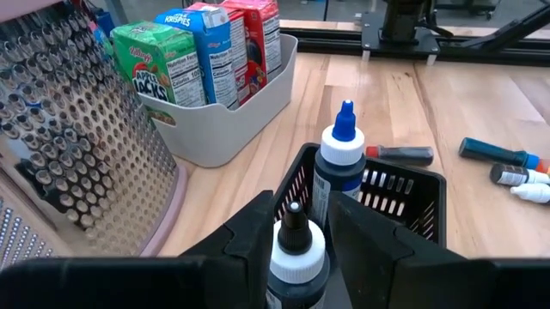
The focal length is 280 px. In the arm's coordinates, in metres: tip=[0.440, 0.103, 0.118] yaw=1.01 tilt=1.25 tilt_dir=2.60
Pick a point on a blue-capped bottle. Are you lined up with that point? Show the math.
Blue-capped bottle: pixel (341, 163)
Spot straight below the gripper: (302, 222)
Offset right in the image ≈ 0.029 m
Offset up in the image ≈ 0.062 m
Image right, in the arm's axes = (cos(yaw), sin(yaw)) = (cos(1.01), sin(1.01)) = (0.532, 0.847)
Image up, in the arm's axes = (-sin(yaw), cos(yaw)) = (-0.847, 0.532)
Move = offset right × image right + offset up × image up = 0.029 × (0.532, 0.847) + 0.062 × (-0.847, 0.532) = (-0.037, 0.058) m
Target = tip + move = (0.440, 0.103) + (-0.037, 0.058) = (0.403, 0.161) m
Length of the move = √((-0.037)² + 0.058²) = 0.069 m
Lined up (within 0.02 m)? 0.069 ≥ 0.02, so no
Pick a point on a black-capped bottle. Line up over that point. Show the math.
Black-capped bottle: pixel (295, 252)
Spot straight below the gripper: (302, 222)
Offset right in the image ≈ -0.004 m
Offset up in the image ≈ -0.005 m
Image right, in the arm's axes = (cos(yaw), sin(yaw)) = (cos(1.01), sin(1.01)) = (0.532, 0.847)
Image up, in the arm's axes = (-sin(yaw), cos(yaw)) = (-0.847, 0.532)
Move = offset right × image right + offset up × image up = -0.004 × (0.532, 0.847) + (-0.005) × (-0.847, 0.532) = (0.002, -0.006) m
Target = tip + move = (0.440, 0.103) + (0.002, -0.006) = (0.442, 0.097) m
Length of the move = √(0.002² + (-0.006)²) = 0.006 m
Lined up before the move (within 0.02 m)? 0.006 < 0.02, so yes
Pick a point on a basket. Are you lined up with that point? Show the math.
Basket: pixel (404, 185)
Spot straight below the gripper: (302, 222)
Offset right in the image ≈ 0.088 m
Offset up in the image ≈ 0.089 m
Image right, in the arm's axes = (cos(yaw), sin(yaw)) = (cos(1.01), sin(1.01)) = (0.532, 0.847)
Image up, in the arm's axes = (-sin(yaw), cos(yaw)) = (-0.847, 0.532)
Move = offset right × image right + offset up × image up = 0.088 × (0.532, 0.847) + 0.089 × (-0.847, 0.532) = (-0.029, 0.122) m
Target = tip + move = (0.440, 0.103) + (-0.029, 0.122) = (0.411, 0.225) m
Length of the move = √((-0.029)² + 0.122²) = 0.125 m
Lined up (within 0.02 m)? 0.125 ≥ 0.02, so no
